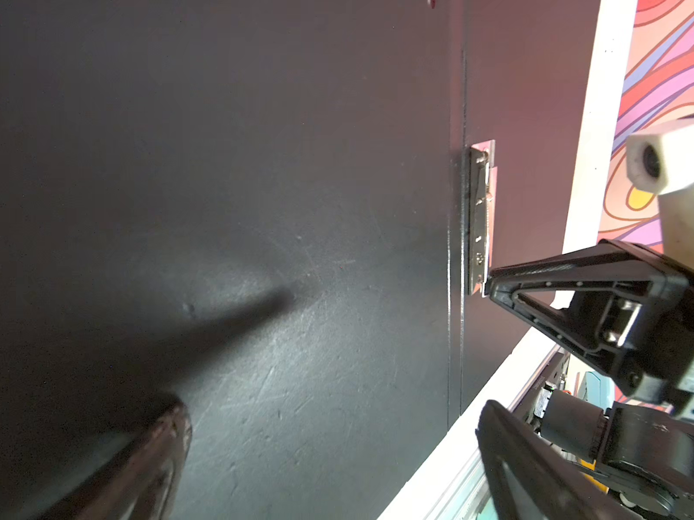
Prompt: I'm trying to figure out if the point at (616, 254) or the point at (111, 155) is closer to the camera. Which?
Response: The point at (111, 155).

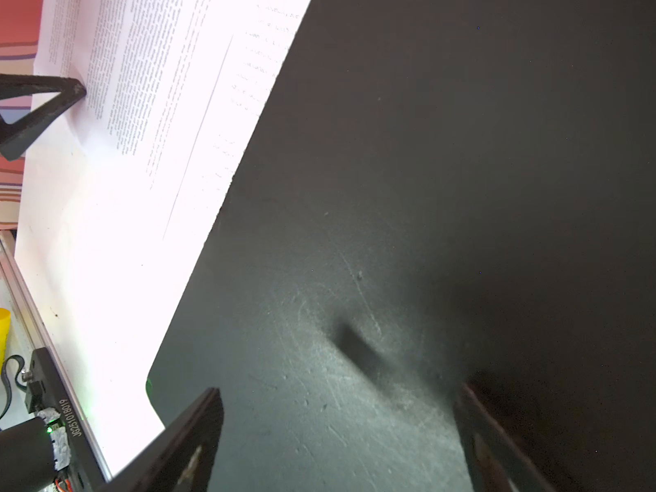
Prompt: I'm trying to figure out if the point at (270, 462) or the point at (644, 310) is closer to the camera. Which?
Response: The point at (644, 310).

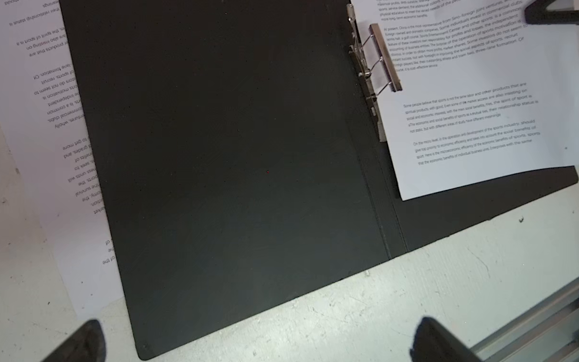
Prompt: I'm trying to figure out if the point at (268, 346) or the point at (562, 233) is closer to the camera. Which?
Response: The point at (268, 346).

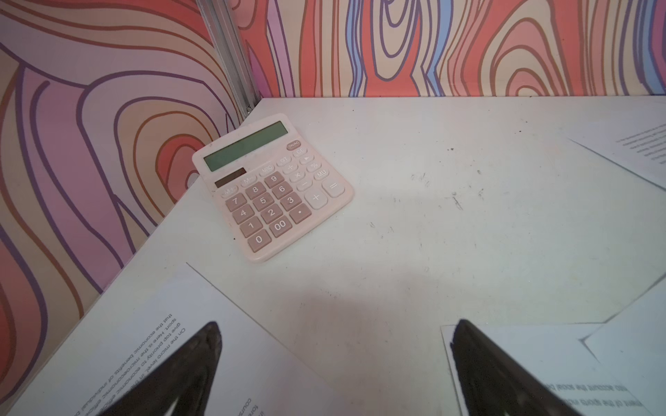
Prompt: I'm trying to figure out if the point at (395, 179) or the point at (356, 115) is closer to the camera. Which?
Response: The point at (395, 179).

